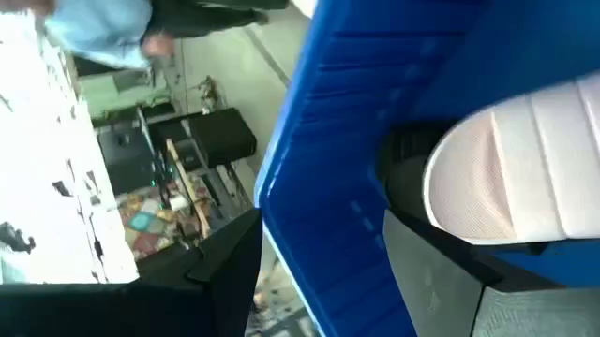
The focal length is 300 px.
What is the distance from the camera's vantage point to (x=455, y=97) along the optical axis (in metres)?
0.33

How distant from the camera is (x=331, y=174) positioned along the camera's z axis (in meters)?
0.42

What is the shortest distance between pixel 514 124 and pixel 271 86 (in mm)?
2461

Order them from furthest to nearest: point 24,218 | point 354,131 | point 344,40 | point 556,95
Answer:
1. point 24,218
2. point 354,131
3. point 344,40
4. point 556,95

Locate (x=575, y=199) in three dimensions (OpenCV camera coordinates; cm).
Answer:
(14.8, 1.6, 16.3)

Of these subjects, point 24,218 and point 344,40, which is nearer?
point 344,40

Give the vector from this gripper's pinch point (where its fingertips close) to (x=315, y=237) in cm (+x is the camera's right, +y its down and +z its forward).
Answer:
(0.8, 7.2, 30.8)

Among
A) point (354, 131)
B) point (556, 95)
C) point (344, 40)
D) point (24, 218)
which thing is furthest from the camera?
point (24, 218)

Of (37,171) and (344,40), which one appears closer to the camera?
(344,40)

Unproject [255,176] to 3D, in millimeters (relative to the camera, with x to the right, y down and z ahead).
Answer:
(-552, 63, 3593)

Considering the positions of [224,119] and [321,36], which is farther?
[224,119]

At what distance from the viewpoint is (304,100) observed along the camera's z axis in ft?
0.86

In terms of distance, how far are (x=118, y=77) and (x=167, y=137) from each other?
165.5 cm

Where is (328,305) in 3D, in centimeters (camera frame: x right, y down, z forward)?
(3.2, 16.5, 37.0)

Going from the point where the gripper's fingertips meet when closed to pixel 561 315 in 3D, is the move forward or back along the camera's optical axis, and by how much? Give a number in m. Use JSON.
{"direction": "back", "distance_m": 0.066}

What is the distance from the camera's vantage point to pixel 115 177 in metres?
3.49

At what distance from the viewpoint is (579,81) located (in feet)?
0.56

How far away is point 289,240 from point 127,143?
392.5 centimetres

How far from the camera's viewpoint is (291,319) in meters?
2.61

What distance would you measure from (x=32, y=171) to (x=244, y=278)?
13.765 feet

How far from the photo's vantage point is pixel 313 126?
0.30 meters

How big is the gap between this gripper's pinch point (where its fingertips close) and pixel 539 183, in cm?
14.5

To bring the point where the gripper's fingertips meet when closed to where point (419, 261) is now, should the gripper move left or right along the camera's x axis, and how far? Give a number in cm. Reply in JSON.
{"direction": "right", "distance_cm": 2.1}

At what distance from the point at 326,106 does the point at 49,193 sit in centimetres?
402.2

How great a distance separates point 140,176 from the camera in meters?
3.56

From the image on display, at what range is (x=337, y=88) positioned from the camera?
0.27m

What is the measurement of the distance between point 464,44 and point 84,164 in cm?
406.0
